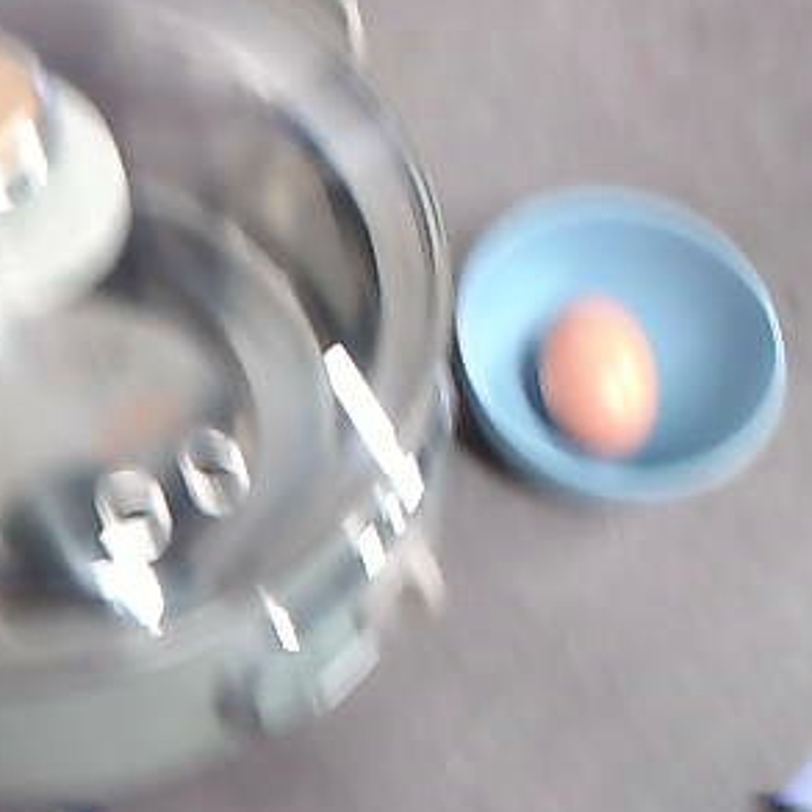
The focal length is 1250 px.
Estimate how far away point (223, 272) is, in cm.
45.1
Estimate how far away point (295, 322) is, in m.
0.45
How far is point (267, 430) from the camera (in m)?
0.44
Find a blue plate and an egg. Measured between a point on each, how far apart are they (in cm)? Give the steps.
Blue plate: pixel (638, 250), depth ≈ 47.9 cm
Egg: pixel (597, 361), depth ≈ 46.6 cm
Gap across the image ≈ 4.8 cm
Depth gap = 47.9 - 46.6 = 1.3 cm
Total distance = √(gap across the image² + depth gap²) = √(4.8² + 1.3²) = 5.0 cm
